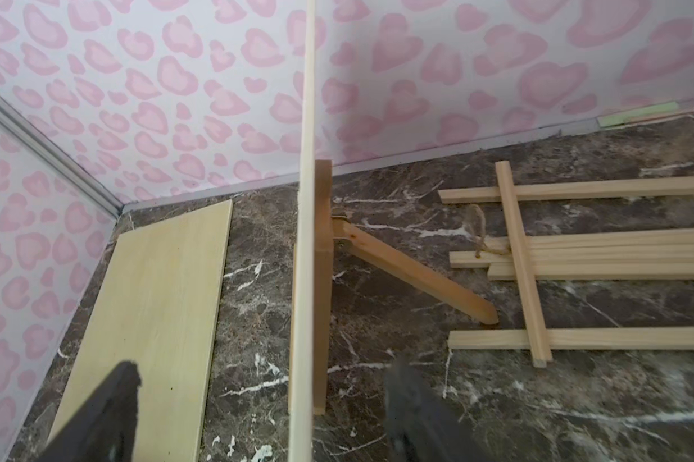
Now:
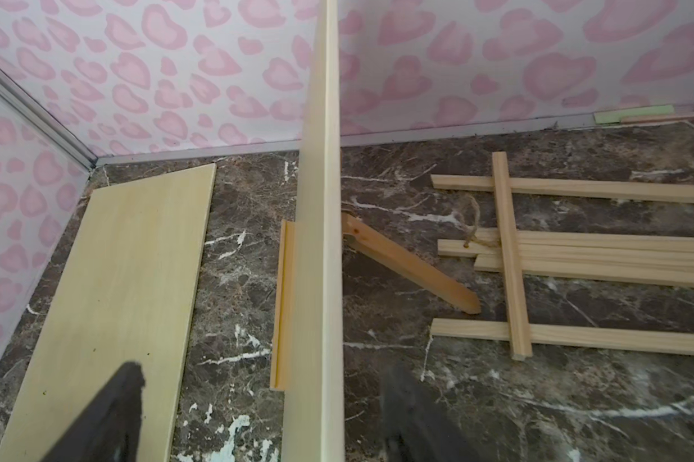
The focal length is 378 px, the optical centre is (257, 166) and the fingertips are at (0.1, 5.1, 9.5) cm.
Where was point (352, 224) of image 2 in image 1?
[348, 230]
